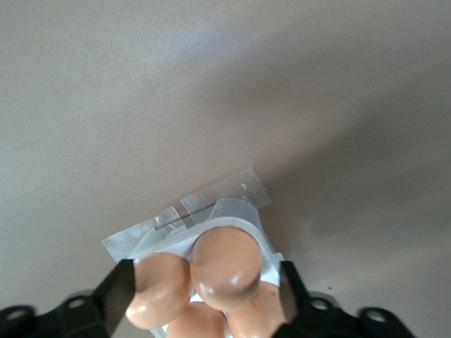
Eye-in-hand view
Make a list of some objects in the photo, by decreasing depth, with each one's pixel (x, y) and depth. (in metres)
- brown egg: [197, 320]; 0.167 m
- clear plastic egg carton: [177, 238]; 0.161 m
- brown egg: [260, 317]; 0.154 m
- brown egg: [164, 288]; 0.151 m
- brown egg: [226, 262]; 0.142 m

